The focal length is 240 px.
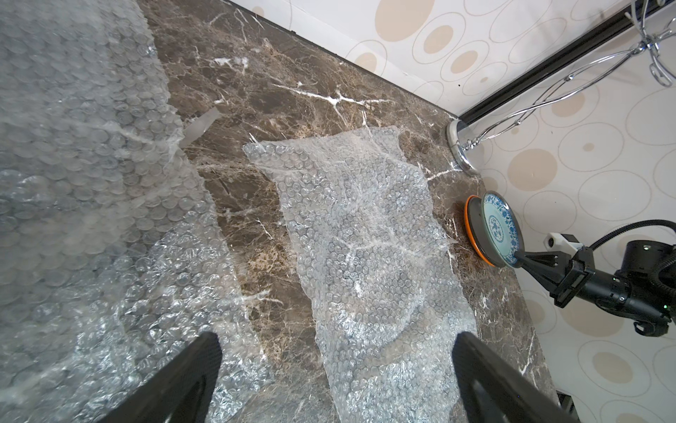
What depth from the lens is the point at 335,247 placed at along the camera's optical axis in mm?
293

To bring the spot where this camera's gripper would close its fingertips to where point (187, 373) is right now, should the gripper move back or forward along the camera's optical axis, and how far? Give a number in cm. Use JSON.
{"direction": "back", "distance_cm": 2.0}

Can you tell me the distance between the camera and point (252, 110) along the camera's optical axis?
0.28 m

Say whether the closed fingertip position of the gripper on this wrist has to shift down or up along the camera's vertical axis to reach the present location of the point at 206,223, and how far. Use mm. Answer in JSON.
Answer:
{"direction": "up", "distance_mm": 41}

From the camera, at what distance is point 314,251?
0.27m

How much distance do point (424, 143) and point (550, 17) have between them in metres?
0.34

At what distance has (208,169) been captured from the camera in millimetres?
233

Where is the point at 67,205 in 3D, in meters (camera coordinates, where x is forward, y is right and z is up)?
(0.166, -0.189, 0.004)

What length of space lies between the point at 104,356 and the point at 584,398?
893 mm

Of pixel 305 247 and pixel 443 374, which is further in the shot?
pixel 443 374

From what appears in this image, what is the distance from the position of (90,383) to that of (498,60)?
2.677 ft

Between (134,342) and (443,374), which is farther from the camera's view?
(443,374)

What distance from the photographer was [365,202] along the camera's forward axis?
348 millimetres

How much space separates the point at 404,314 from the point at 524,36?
61.8 centimetres

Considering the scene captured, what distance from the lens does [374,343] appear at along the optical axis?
281 millimetres

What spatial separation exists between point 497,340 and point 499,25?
0.59m

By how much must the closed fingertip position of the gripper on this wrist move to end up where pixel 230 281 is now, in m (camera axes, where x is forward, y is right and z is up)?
(0.111, -0.091, -0.007)

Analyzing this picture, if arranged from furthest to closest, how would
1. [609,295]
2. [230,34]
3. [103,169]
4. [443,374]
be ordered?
[609,295] > [443,374] > [230,34] > [103,169]

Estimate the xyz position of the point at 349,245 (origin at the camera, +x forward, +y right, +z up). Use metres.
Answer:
(0.307, 0.018, -0.042)

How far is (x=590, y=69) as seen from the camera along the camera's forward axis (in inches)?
21.39

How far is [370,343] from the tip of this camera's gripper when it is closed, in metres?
0.21

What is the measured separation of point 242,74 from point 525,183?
72.8 cm

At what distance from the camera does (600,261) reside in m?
0.54

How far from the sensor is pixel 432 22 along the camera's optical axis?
44.7 cm

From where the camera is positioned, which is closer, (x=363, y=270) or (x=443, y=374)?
(x=363, y=270)

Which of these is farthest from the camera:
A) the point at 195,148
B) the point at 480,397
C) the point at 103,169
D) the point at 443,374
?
the point at 443,374

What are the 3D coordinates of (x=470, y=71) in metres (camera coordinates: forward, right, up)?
(0.581, 0.333, 0.322)
